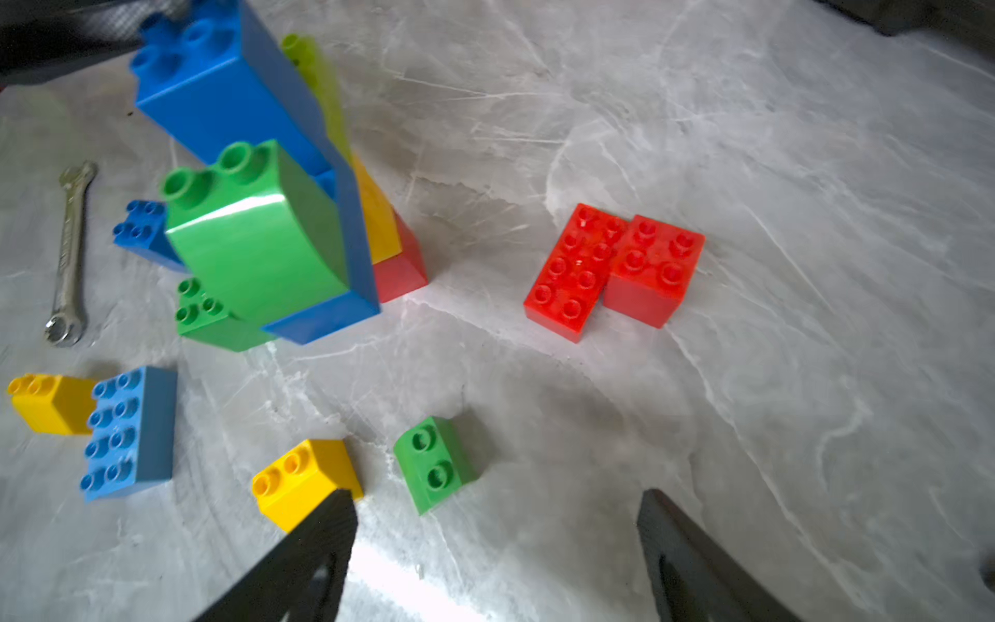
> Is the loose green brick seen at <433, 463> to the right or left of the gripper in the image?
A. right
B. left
B
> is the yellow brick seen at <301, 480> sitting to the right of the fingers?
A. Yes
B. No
B
